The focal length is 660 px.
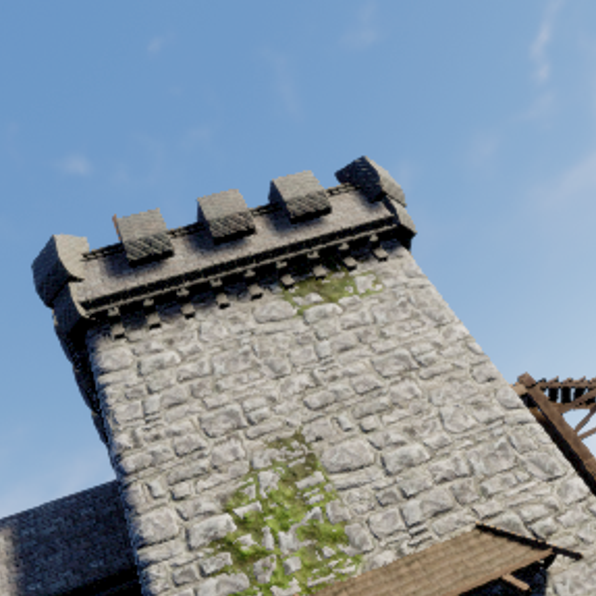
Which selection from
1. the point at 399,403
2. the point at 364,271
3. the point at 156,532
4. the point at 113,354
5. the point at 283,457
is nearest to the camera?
the point at 156,532

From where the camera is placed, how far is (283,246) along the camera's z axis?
65.0ft

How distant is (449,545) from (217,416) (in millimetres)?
6107

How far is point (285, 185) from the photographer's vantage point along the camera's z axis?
69.2 ft

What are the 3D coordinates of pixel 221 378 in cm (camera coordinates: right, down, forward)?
(-201, 215, 1712)

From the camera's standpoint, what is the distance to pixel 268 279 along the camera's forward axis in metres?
19.6

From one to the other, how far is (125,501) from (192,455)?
178 cm

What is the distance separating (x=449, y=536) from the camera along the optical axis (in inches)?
558

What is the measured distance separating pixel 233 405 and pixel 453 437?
538 cm

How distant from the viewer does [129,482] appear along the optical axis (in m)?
15.2

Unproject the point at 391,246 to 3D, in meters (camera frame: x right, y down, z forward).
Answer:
(2.84, -1.54, 20.55)

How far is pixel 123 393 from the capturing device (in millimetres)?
16843

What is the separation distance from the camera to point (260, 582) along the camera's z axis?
1355 centimetres

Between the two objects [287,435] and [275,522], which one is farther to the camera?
[287,435]

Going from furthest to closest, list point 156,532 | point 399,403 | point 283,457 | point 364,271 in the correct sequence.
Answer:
point 364,271, point 399,403, point 283,457, point 156,532

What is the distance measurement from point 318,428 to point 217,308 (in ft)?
16.0

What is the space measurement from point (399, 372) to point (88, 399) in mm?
11303

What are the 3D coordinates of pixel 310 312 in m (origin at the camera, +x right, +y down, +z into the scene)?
(0.32, 0.47, 18.69)

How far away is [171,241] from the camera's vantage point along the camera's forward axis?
1959 centimetres

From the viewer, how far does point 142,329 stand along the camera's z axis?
18.3 m

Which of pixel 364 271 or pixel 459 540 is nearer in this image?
pixel 459 540

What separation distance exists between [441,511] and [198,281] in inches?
356

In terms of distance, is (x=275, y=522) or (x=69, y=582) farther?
(x=69, y=582)
